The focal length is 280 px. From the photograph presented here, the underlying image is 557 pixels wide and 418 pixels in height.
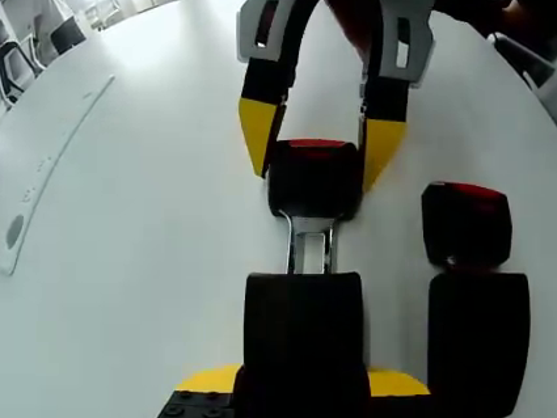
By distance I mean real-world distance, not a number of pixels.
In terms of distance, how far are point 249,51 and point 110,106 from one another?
0.228m

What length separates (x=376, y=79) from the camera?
4.93 inches

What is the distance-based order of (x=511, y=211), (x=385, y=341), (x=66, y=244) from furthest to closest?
(x=66, y=244)
(x=511, y=211)
(x=385, y=341)

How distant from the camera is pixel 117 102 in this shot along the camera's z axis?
0.266 meters

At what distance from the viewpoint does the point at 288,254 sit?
14.5 cm

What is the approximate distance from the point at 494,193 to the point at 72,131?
0.404 meters

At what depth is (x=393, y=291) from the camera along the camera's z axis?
0.130 m

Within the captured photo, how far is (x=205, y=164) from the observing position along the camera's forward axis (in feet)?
0.625

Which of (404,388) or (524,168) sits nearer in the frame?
(404,388)

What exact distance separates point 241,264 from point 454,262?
114 millimetres

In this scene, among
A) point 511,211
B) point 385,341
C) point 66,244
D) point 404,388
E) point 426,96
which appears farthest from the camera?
point 426,96

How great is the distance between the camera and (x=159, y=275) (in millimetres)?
152

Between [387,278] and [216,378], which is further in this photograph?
[387,278]

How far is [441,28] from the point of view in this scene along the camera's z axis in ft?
0.979

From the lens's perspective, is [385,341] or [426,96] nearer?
[385,341]

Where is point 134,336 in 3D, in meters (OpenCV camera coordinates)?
(-0.086, 0.071, 0.134)

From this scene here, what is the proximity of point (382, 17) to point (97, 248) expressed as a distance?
8.93 inches

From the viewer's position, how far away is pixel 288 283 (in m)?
0.111

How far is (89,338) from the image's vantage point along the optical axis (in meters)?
0.135

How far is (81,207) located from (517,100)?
443mm

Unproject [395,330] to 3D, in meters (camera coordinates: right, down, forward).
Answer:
(0.058, 0.060, 0.120)

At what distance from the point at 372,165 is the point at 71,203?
24.2 centimetres

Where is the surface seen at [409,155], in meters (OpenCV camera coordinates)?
(0.090, -0.039, 0.174)
